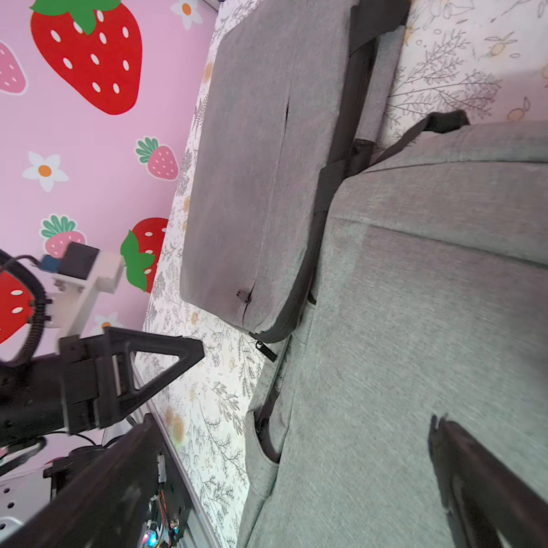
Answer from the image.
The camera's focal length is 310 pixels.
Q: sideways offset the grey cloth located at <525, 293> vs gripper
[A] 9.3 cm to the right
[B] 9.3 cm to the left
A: A
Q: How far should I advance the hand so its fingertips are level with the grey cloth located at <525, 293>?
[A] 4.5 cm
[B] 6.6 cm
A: A
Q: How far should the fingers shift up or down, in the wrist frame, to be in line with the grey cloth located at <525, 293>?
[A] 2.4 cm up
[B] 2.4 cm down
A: A
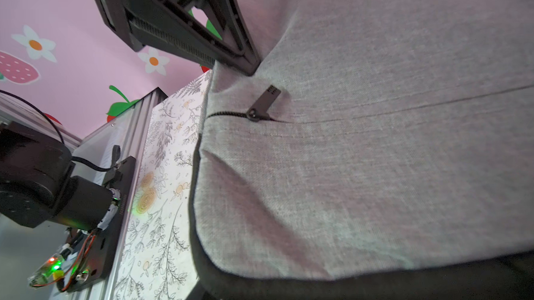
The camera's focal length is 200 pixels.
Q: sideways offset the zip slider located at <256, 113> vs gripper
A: 0.5 cm to the left
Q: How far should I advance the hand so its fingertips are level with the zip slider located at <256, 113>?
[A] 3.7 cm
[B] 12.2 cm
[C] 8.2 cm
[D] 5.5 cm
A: D
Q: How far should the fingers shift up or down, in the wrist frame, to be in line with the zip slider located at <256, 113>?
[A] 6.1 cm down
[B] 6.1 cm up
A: B
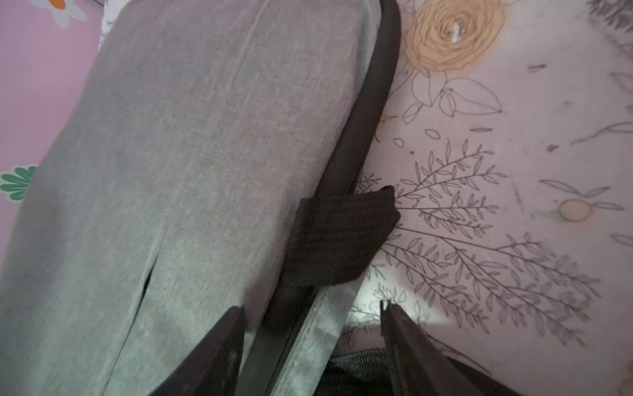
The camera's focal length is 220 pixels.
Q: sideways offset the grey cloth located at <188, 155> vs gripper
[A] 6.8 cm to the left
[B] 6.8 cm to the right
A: A
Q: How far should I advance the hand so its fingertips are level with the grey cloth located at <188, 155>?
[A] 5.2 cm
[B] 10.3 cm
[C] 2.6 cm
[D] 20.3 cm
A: A
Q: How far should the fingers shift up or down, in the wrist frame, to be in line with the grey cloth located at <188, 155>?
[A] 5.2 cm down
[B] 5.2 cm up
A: B
